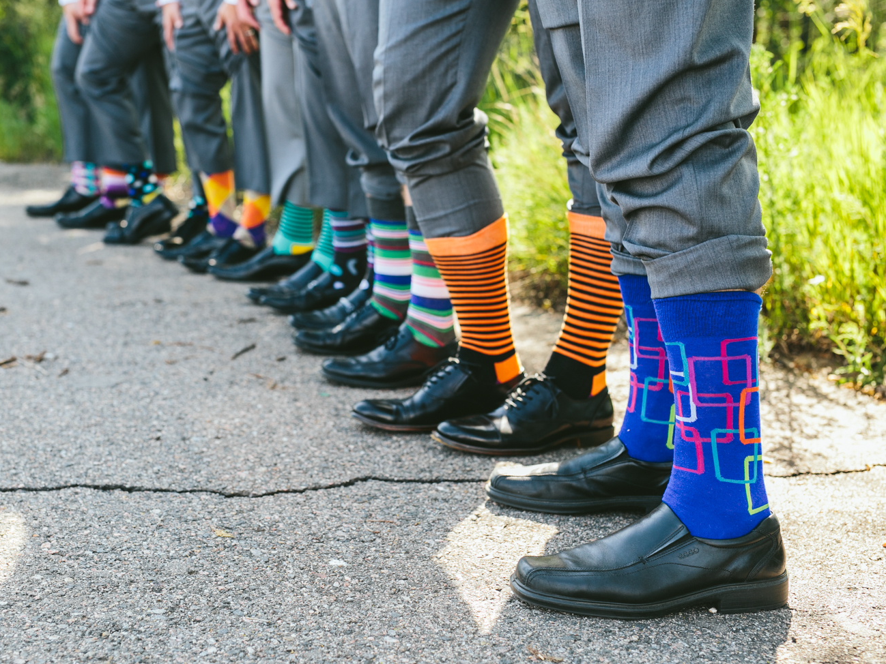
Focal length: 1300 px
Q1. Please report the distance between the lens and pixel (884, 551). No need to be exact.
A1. It's 1.5 metres away.

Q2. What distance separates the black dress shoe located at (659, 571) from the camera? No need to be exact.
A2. 1.4 metres, roughly.

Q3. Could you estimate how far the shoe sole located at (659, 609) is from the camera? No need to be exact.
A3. 1.4 metres or so.

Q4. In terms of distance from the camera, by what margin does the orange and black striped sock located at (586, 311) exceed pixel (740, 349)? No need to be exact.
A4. 0.4 metres, approximately.

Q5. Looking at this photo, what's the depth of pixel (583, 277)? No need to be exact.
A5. I'd estimate 1.7 metres.

